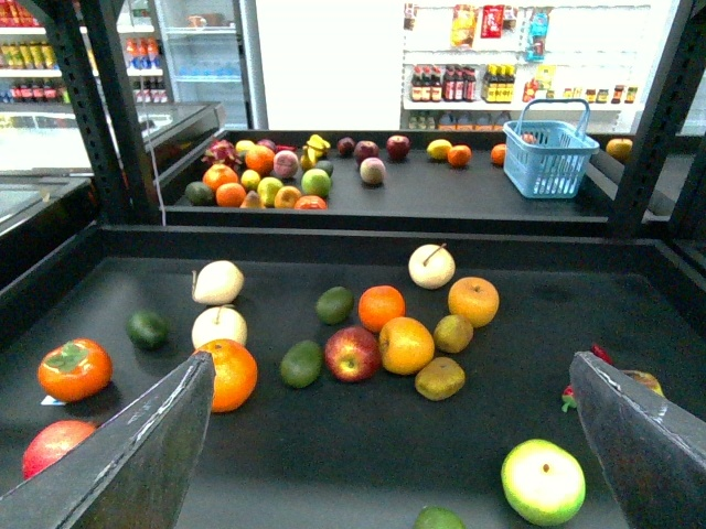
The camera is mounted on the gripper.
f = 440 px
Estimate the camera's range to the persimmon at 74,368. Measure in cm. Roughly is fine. 59 centimetres
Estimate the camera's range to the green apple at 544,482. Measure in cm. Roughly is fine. 47 centimetres
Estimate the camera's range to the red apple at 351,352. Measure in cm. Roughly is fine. 63 centimetres
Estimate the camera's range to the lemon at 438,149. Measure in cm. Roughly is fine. 157 centimetres
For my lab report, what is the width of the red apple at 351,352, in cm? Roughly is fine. 8 centimetres
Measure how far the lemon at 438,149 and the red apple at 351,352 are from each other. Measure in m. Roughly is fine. 1.13 metres
